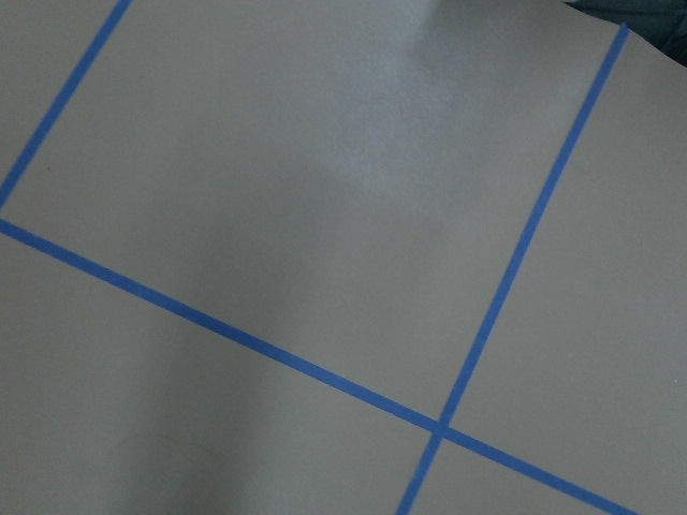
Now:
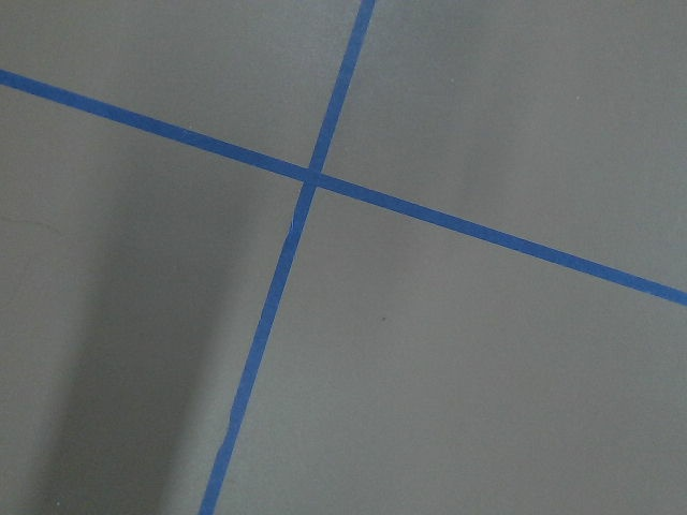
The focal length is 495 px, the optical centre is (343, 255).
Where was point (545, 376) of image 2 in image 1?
out of view
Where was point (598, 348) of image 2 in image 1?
out of view
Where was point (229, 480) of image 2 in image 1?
out of view
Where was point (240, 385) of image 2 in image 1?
out of view
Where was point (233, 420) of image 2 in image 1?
out of view
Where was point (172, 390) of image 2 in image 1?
out of view
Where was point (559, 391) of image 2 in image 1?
out of view
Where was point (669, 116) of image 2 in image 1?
out of view
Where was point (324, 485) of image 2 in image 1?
out of view
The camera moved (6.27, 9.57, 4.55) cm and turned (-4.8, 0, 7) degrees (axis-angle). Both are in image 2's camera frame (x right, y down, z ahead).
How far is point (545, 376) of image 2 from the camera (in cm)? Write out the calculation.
Match in image 1: out of view, so can't triangulate
Depth: about 39.1 cm
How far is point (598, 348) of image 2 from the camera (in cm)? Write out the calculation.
Match in image 1: out of view, so can't triangulate
Depth: about 39.7 cm
